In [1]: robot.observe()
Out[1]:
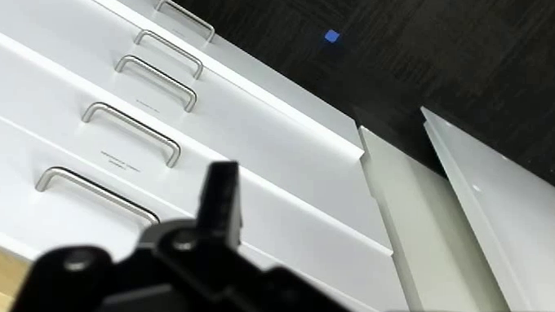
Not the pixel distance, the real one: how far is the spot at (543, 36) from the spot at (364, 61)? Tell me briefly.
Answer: About 38.3 cm, straight-line.
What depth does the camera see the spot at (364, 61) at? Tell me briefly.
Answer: Somewhere near 127.1 cm.
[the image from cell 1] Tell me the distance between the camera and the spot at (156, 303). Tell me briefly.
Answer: I'd say 11.4 cm.
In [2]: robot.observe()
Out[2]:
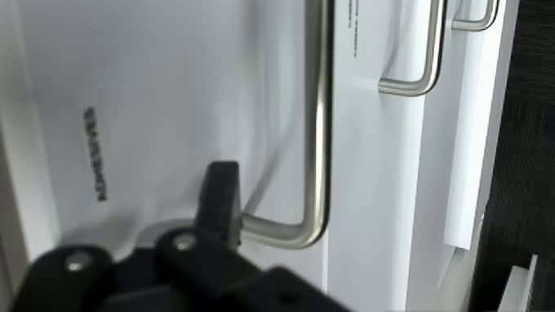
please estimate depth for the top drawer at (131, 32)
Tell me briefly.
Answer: Somewhere near 12.8 cm.
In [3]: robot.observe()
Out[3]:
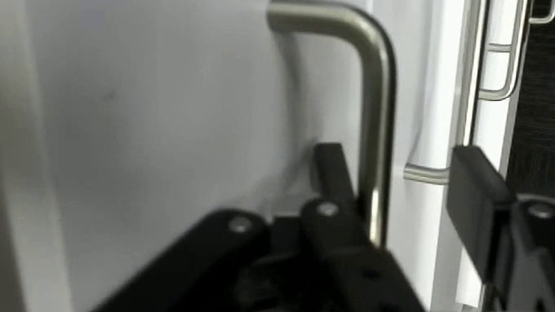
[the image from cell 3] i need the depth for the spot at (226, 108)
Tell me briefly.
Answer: About 12.5 cm from the camera.
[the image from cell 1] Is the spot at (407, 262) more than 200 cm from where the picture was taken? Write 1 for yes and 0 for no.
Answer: 0
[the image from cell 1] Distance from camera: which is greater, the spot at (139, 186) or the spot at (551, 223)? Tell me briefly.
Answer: the spot at (551, 223)
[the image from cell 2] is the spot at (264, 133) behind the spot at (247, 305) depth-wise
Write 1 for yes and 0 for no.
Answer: 1
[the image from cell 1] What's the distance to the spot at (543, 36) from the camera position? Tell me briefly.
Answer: About 125.1 cm from the camera.
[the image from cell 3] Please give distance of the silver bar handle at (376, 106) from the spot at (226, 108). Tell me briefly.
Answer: They're about 3.3 cm apart.
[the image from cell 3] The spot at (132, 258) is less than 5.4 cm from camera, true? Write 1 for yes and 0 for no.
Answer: 0
